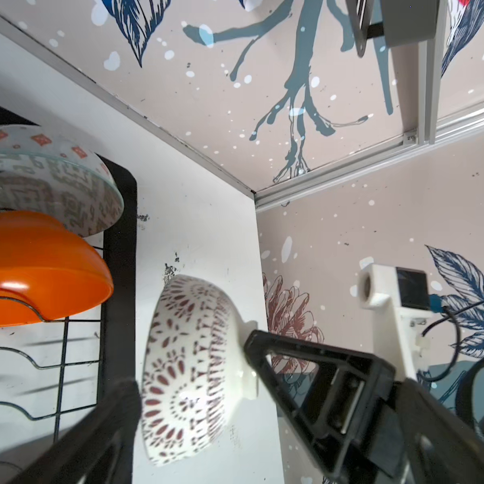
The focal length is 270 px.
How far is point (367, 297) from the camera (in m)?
0.218
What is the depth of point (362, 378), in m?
0.156
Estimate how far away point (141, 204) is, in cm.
38.9
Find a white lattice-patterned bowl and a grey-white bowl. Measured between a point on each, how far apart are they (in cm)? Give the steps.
White lattice-patterned bowl: pixel (187, 368), depth ≈ 14.7 cm
Grey-white bowl: pixel (24, 184), depth ≈ 24.9 cm
Difference in the image plane ≈ 21.1 cm
Depth difference = 24.9 − 14.7 = 10.2 cm
Straight-line distance = √(difference in the image plane² + depth difference²) = √(21.1² + 10.2²) = 23.4 cm
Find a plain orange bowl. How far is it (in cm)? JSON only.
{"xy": [3, 272], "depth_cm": 15.6}
